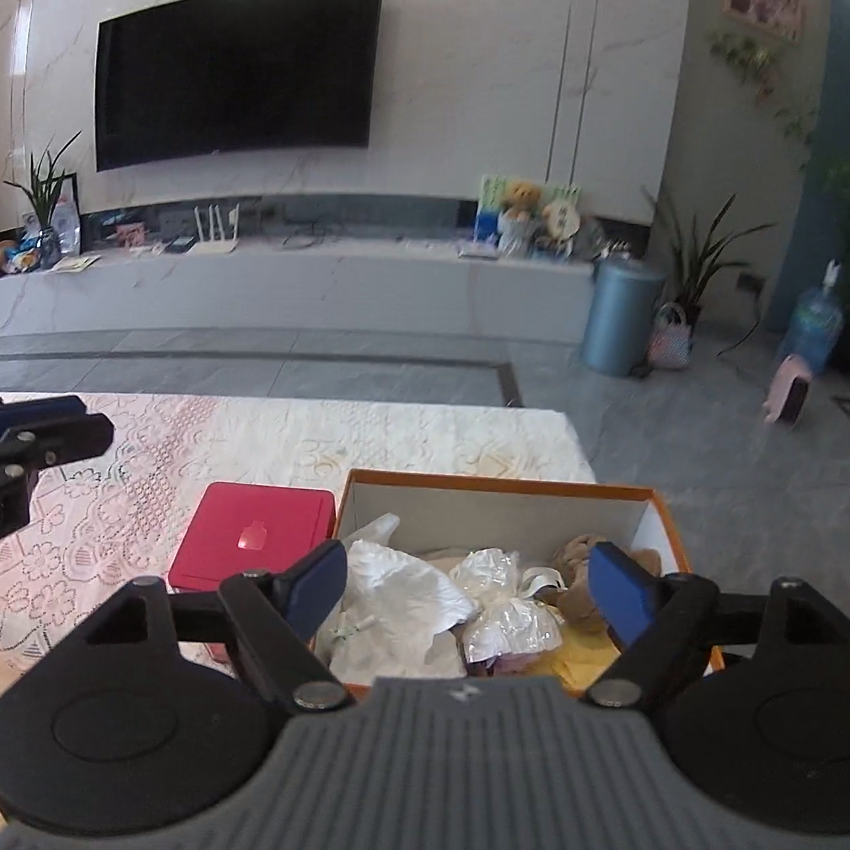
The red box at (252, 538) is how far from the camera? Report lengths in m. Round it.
0.35 m
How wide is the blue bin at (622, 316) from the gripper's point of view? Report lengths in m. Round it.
0.23 m
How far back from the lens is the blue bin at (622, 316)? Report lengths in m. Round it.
1.64 m
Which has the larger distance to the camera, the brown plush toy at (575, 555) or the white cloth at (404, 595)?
The brown plush toy
